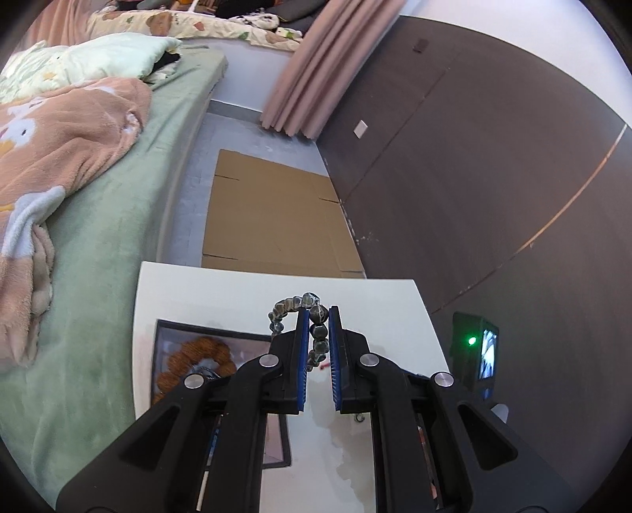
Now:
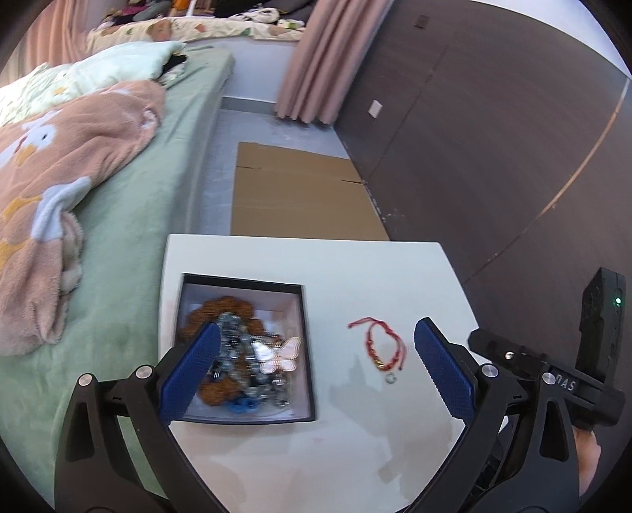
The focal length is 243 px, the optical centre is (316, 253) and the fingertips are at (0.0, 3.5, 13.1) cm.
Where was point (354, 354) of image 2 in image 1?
[326, 396]
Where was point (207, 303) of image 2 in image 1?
[185, 343]
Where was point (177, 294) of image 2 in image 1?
[152, 331]
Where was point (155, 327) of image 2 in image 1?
[127, 360]
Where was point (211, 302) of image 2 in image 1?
[189, 342]
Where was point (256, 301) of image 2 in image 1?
[230, 343]
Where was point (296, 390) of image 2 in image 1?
[270, 434]
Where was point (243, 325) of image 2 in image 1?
[219, 369]
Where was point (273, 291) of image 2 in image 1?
[247, 339]
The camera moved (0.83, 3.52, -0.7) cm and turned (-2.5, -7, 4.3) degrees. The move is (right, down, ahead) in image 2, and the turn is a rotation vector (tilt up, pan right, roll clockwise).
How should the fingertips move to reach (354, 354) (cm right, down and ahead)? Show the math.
Match in image 1: (326, 396)
Lens distortion: too large to triangulate
Depth ≈ 25.1 cm
Right of the camera ≈ 4.2 cm
Down from the camera ≈ 11.2 cm
From the fingertips = (right, down, depth) − fingertips = (4.2, 11.2, 25.1) − (0.0, 3.5, 13.1) = (4.2, 7.7, 12.0) cm
Would the fingertips close on that exact spot? no
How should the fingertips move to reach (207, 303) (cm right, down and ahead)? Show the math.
Match in image 1: (185, 343)
Lens distortion: too large to triangulate
Depth ≈ 19.4 cm
Right of the camera ≈ -9.5 cm
Down from the camera ≈ 4.3 cm
From the fingertips = (right, down, depth) − fingertips = (-9.5, 4.3, 19.4) − (0.0, 3.5, 13.1) = (-9.5, 0.8, 6.3) cm
Would the fingertips close on that exact spot? no
